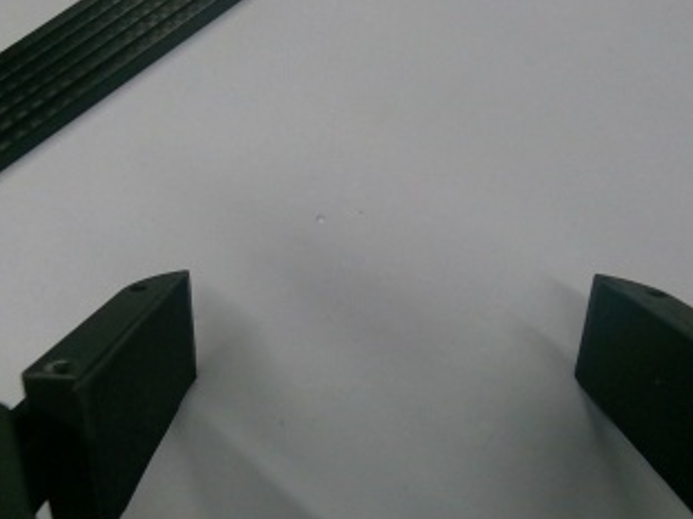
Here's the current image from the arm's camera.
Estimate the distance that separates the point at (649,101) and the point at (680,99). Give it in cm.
1.0cm
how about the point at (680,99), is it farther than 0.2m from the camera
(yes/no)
no
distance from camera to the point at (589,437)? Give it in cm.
9.8cm
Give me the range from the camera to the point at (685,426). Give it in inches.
2.6in
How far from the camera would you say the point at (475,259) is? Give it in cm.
11.7cm
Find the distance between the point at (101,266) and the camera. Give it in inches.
4.5in
